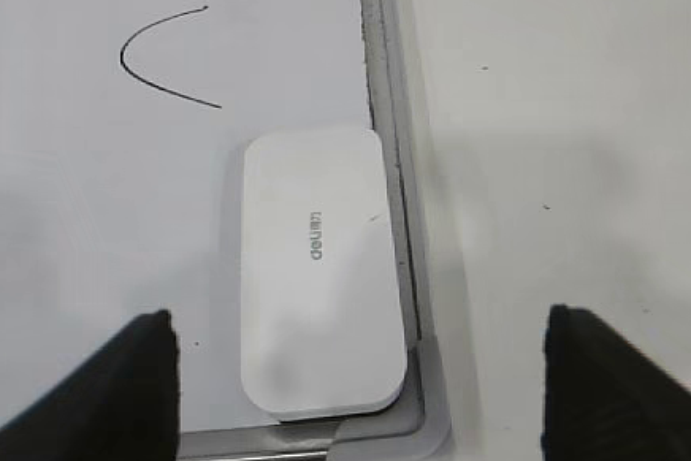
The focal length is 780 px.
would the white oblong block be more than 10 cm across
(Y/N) N
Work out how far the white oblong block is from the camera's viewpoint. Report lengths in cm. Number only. 31.5
